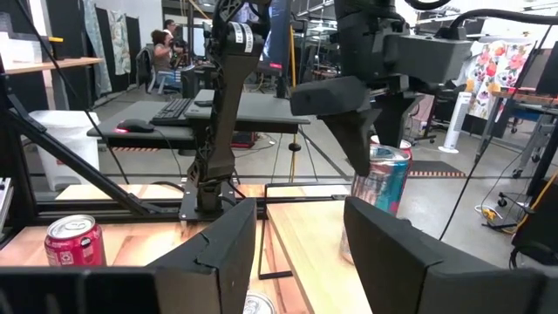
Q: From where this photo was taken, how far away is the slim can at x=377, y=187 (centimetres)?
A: 31.0
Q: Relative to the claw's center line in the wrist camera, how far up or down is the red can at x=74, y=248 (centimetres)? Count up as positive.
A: -18.4
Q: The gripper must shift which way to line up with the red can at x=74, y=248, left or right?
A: left
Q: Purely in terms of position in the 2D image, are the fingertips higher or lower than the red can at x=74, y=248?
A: higher
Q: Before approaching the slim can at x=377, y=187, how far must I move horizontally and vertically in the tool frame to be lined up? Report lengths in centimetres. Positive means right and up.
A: [9.9, -8.4]
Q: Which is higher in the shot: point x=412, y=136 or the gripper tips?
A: point x=412, y=136
